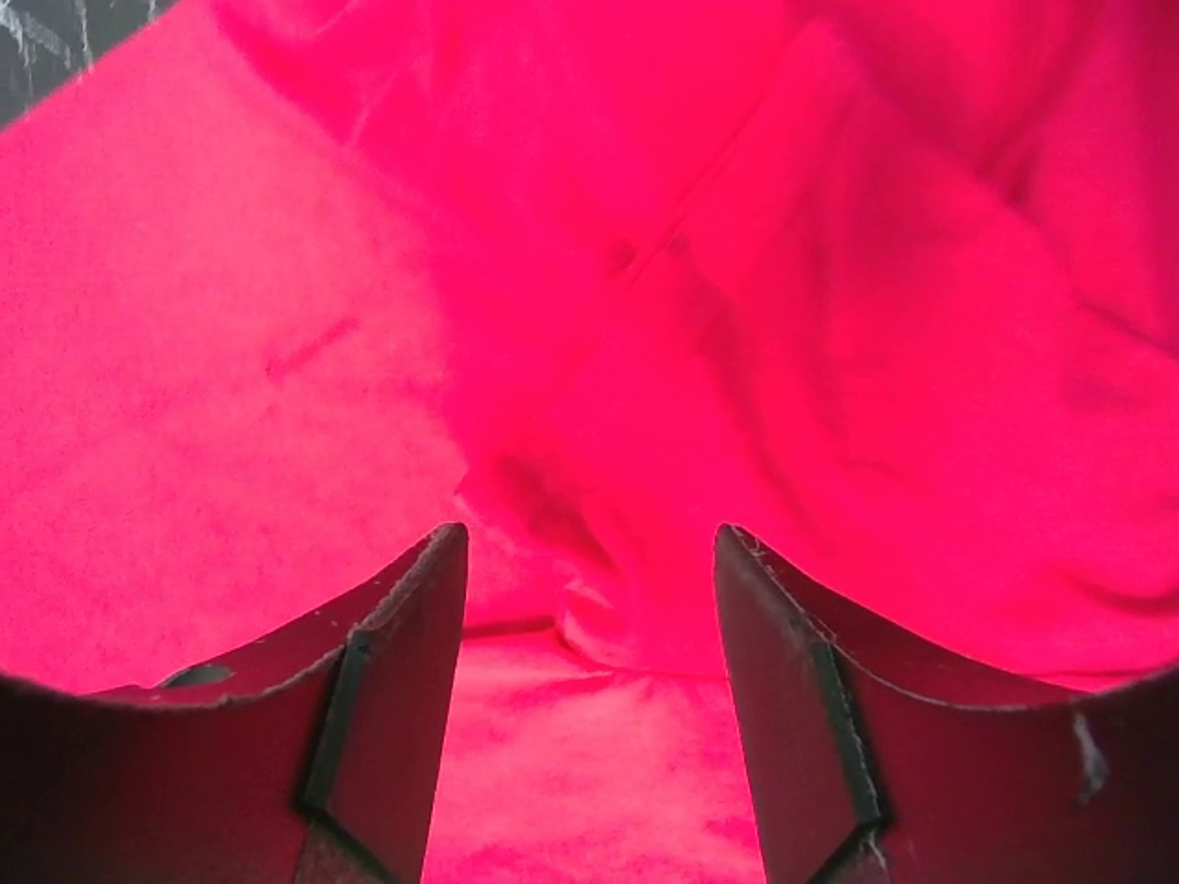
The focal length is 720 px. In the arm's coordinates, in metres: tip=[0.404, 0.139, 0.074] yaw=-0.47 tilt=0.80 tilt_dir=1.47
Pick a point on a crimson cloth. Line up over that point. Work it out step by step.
Crimson cloth: at (595, 284)
Spot straight below the gripper: (662, 491)
Gap right in the picture ~ -0.018 m
Gap up in the picture ~ 0.057 m
Picture right, in the arm's axes = (cos(yaw), sin(yaw)) = (cos(-0.47), sin(-0.47)) = (0.892, -0.453)
Picture up, in the arm's axes = (-sin(yaw), cos(yaw)) = (0.453, 0.892)
Move = gap right * picture right + gap up * picture up = -0.018 * (0.892, -0.453) + 0.057 * (0.453, 0.892) = (0.010, 0.059) m
Target = tip + move = (0.404, 0.139) + (0.010, 0.059) = (0.414, 0.198) m
Distance to move = sqrt(0.010**2 + 0.059**2) = 0.060 m
Lined up already (within 0.02 m)? 0.060 >= 0.02, so no
